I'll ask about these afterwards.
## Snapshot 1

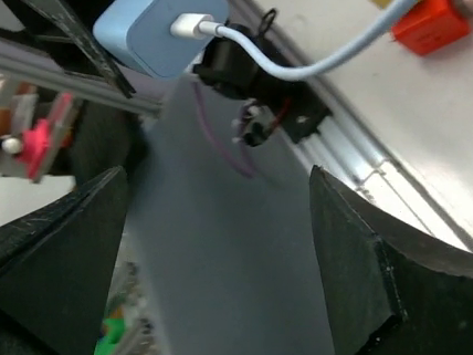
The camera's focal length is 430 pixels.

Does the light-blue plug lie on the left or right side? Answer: left
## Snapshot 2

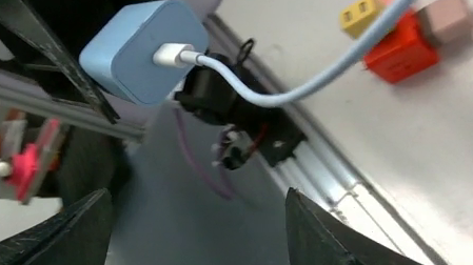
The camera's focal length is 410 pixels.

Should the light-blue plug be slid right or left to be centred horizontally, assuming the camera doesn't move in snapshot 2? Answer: right
